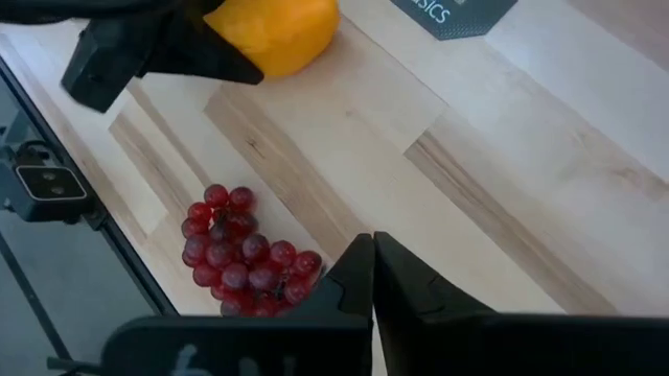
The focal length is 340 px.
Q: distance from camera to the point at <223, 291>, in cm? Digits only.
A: 22.9
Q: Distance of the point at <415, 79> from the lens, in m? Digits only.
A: 0.228
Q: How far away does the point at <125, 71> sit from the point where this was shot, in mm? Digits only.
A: 157
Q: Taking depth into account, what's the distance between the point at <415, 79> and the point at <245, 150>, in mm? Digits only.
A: 141
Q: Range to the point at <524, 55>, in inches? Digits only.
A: 8.1
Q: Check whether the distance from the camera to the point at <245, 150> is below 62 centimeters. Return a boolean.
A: True
